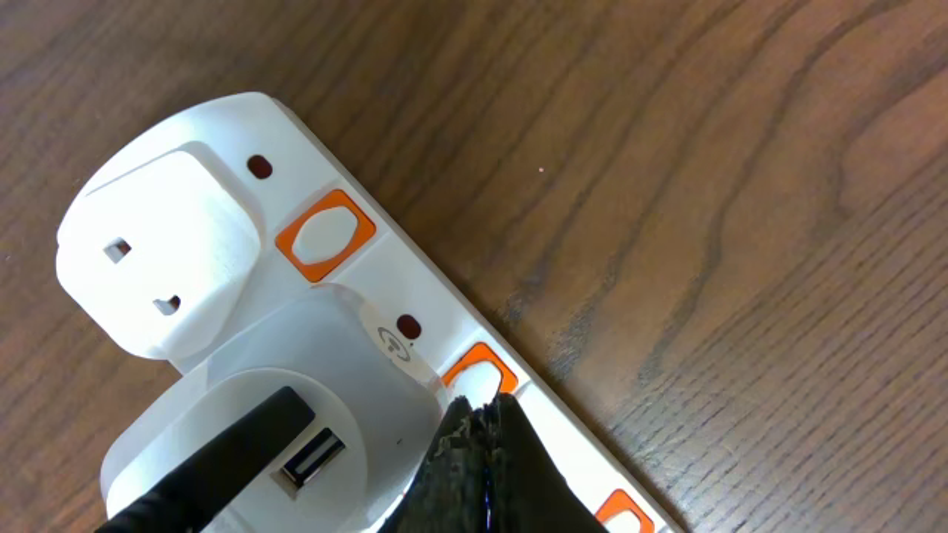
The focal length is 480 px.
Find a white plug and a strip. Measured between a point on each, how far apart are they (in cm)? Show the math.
White plug: at (156, 243), depth: about 11.6 cm
Strip: at (571, 434), depth: about 12.8 cm
Gap in the image plane: about 11.5 cm
Depth gap = 12.8 - 11.6 = 1.2 cm
Straight-line distance = sqrt(gap in the image plane^2 + depth gap^2) = sqrt(11.5^2 + 1.2^2) = 11.6 cm
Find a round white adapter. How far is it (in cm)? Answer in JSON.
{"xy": [388, 422], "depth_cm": 9.1}
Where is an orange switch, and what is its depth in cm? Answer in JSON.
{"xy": [482, 369], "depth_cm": 12.5}
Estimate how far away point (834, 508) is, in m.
0.146
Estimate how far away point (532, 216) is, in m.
0.143
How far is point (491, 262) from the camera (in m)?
0.144
